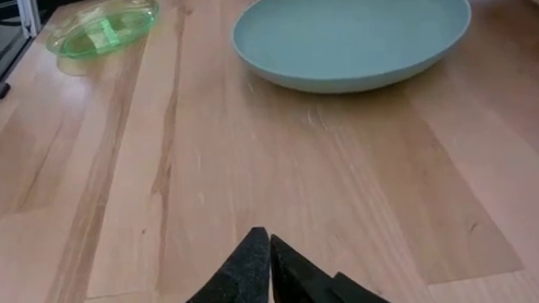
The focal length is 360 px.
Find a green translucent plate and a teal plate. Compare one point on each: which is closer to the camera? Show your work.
Green translucent plate: pixel (107, 25), depth ≈ 48.7 cm
Teal plate: pixel (332, 36), depth ≈ 33.8 cm
Depths: 33.8 < 48.7
Answer: teal plate
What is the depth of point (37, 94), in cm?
39.5
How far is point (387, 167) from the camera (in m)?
0.228
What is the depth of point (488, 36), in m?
0.299
